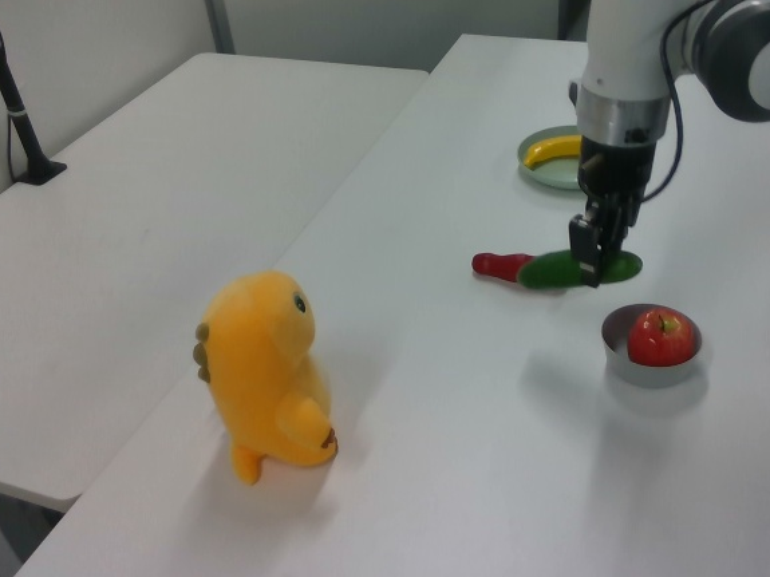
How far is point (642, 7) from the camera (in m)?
0.711
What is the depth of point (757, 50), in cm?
65.8
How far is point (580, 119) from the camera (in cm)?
80.8
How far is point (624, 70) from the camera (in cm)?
74.7
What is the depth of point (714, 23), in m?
0.703
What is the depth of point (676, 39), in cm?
73.8
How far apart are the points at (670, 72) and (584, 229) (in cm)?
17.1
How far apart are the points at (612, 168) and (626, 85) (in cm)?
8.9
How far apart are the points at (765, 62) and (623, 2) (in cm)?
13.3
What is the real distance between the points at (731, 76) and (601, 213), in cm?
20.3
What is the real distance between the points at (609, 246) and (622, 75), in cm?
23.5
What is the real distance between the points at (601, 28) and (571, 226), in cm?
19.9
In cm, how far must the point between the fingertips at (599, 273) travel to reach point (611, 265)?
2.2
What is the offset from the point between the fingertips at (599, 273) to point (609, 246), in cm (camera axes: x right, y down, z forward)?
1.2, -3.0, 0.0
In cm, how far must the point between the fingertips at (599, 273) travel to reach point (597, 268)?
4.0
